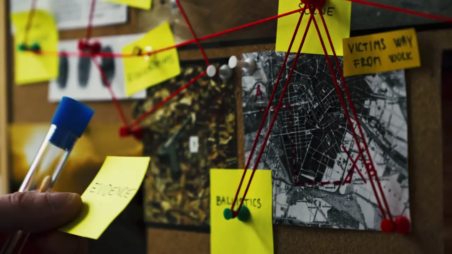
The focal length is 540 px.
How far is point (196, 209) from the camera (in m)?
0.601
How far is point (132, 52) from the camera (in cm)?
63.4
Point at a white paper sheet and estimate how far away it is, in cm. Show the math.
Pixel: (93, 73)
Opposite edges: (48, 94), (143, 34)
Size in the image = sqrt((143 - 48)^2 + (94 - 34)^2) = 112 px
Physical size ≈ 14.0 cm
Distance from the camera = focal length * physical size / size in the image = 540 * 14.0 / 112 = 67.5 cm
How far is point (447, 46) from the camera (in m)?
0.500
